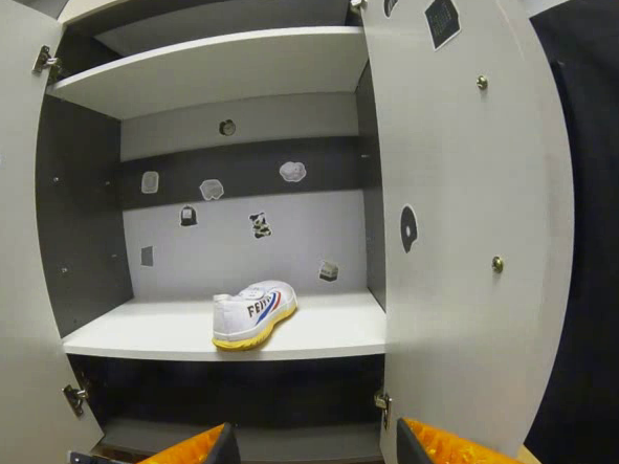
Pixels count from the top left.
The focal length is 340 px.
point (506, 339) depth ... 13.4 cm
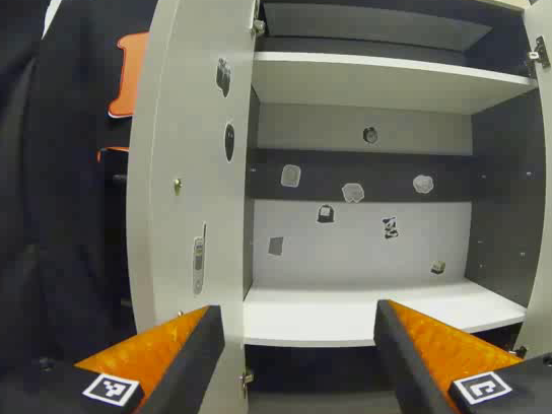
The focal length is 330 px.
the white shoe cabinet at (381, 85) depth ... 51.6 cm
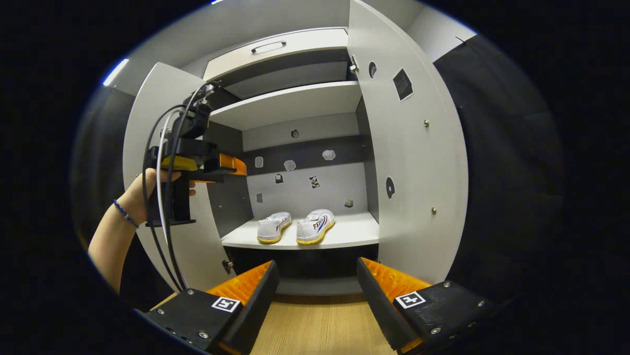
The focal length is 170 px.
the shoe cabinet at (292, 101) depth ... 47.6 cm
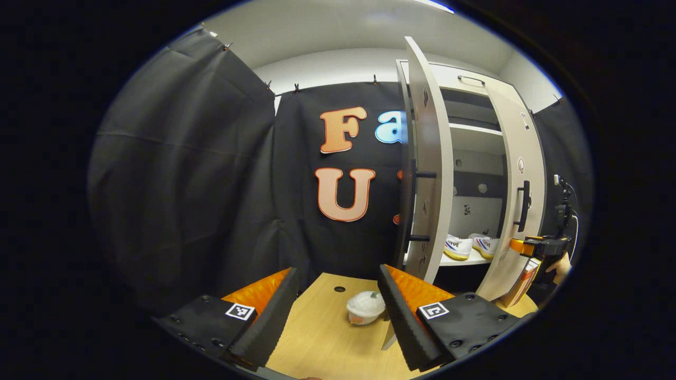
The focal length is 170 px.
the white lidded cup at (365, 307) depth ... 42.1 cm
